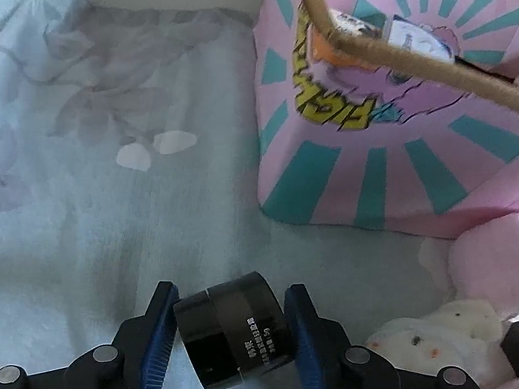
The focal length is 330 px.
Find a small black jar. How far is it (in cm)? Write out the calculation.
Position in the image: (232, 337)
Endpoints: (186, 350), (283, 312)
Apparent span = √((283 − 186)² + (350 − 312)²) = 104 px
Real span ≈ 3.3 cm
Depth = focal length × real span ÷ apparent span = 330 × 3.3 ÷ 104 = 10.5 cm
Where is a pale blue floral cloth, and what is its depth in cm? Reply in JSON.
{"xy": [69, 229], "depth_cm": 15.7}
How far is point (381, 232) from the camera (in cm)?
16.7
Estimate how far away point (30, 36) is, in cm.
18.3
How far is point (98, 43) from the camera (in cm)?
21.6
